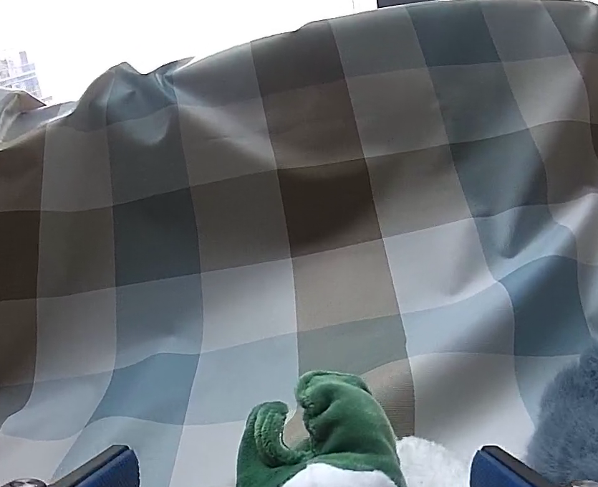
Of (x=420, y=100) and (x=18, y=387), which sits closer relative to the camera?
(x=18, y=387)

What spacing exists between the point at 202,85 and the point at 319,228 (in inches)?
5.48

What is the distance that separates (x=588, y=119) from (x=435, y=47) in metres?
0.128

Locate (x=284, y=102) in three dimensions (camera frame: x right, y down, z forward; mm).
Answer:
(-10, -102, 377)

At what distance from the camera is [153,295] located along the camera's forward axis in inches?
13.95

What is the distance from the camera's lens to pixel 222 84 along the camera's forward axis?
0.382 meters

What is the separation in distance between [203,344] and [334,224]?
118 millimetres

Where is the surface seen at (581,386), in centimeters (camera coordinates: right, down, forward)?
(11.8, 5.6, 19.5)

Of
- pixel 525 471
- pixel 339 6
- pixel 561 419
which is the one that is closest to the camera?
pixel 525 471

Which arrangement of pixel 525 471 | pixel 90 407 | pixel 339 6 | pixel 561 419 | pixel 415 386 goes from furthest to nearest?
pixel 339 6
pixel 90 407
pixel 415 386
pixel 561 419
pixel 525 471

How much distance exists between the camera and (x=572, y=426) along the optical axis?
0.181 metres

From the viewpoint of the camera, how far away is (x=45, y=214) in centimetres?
34.9

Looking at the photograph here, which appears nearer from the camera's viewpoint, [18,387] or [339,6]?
[18,387]

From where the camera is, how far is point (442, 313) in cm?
29.0

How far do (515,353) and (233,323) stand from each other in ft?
0.566

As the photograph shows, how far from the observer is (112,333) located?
0.343 meters

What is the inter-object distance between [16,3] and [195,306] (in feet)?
1.823

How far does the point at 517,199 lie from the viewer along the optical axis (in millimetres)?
340

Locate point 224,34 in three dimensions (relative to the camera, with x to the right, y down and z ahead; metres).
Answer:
(-0.092, -0.264, 0.629)

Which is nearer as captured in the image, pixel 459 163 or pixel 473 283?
pixel 473 283

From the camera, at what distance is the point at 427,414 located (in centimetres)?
22.8

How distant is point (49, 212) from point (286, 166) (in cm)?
17.1

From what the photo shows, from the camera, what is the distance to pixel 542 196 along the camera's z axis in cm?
33.8
